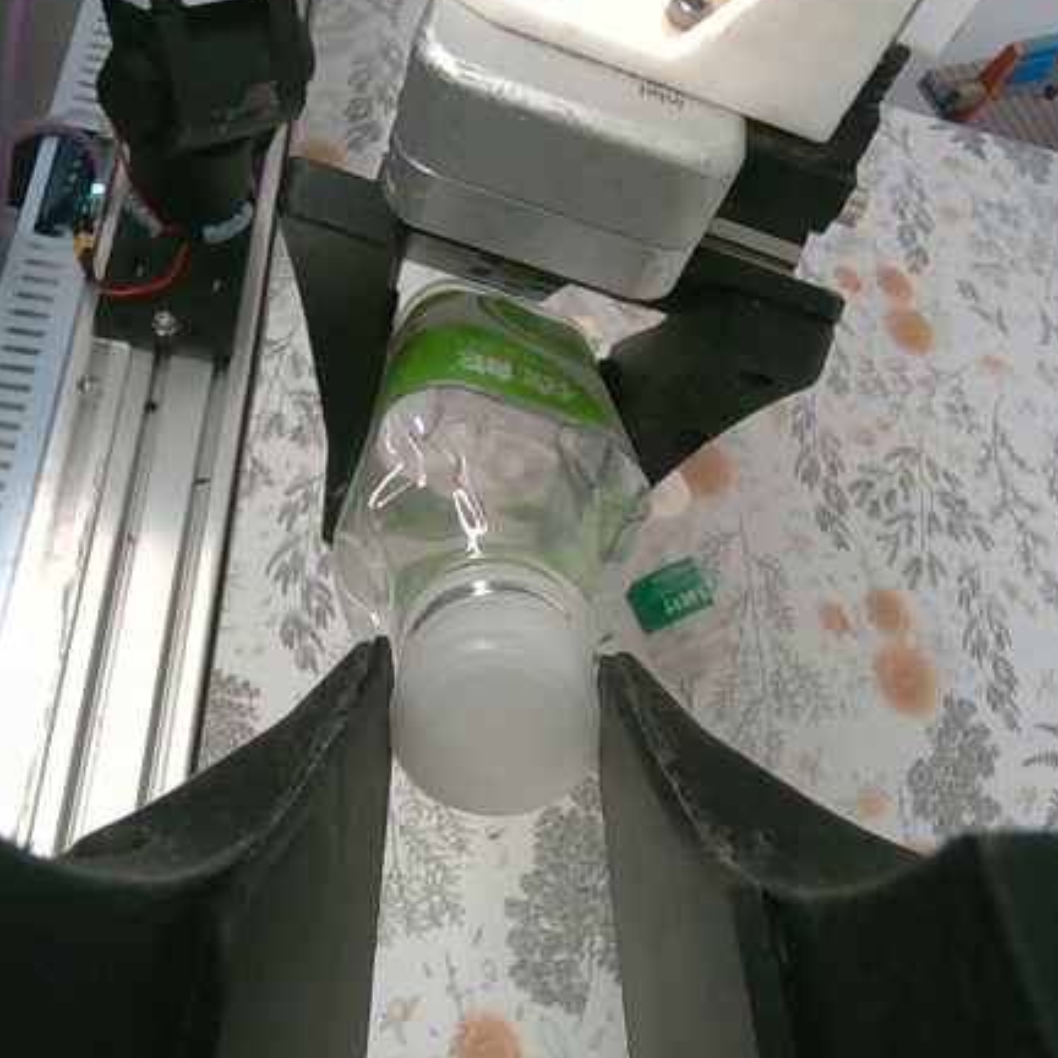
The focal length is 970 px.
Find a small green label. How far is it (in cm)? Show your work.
Pixel: (672, 593)
Edge pixels: (636, 611), (704, 577)
Apparent size = sqrt((704 - 636)^2 + (611 - 577)^2) = 76 px
True size: about 3.8 cm
Depth = focal length * true size / apparent size = 970 * 3.8 / 76 = 48.5 cm
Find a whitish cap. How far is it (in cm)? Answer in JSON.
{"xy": [495, 726], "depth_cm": 14.0}
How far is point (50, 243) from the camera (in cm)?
51.4
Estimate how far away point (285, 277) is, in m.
0.545
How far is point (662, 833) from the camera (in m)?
0.089
